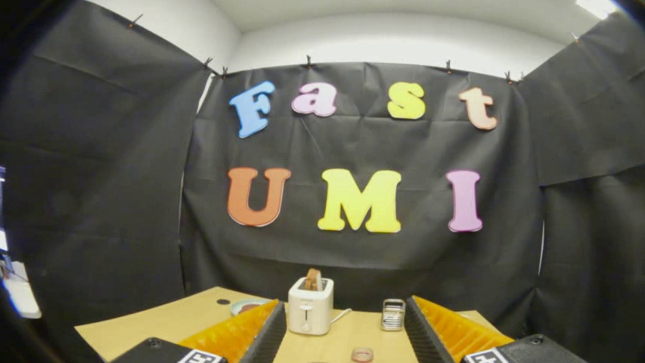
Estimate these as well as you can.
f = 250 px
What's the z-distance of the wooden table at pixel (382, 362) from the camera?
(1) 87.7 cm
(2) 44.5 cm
2
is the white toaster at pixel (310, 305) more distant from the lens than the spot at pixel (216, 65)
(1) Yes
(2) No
2
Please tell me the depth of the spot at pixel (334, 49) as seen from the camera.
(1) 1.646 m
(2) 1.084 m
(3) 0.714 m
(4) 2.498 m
1
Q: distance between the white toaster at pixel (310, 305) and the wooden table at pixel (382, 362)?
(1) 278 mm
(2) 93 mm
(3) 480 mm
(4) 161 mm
1
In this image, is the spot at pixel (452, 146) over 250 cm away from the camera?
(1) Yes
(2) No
2
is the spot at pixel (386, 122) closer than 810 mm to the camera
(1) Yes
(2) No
2
